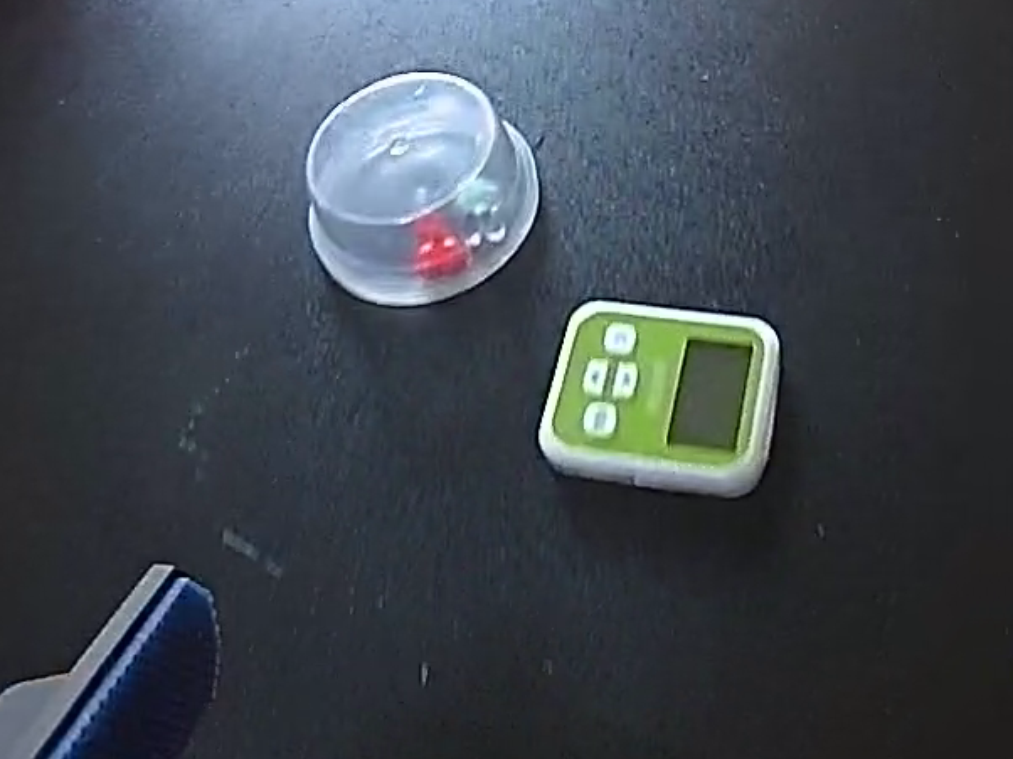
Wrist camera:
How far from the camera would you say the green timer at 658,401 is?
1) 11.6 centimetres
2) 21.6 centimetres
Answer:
2
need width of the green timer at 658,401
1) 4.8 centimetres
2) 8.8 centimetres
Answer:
1
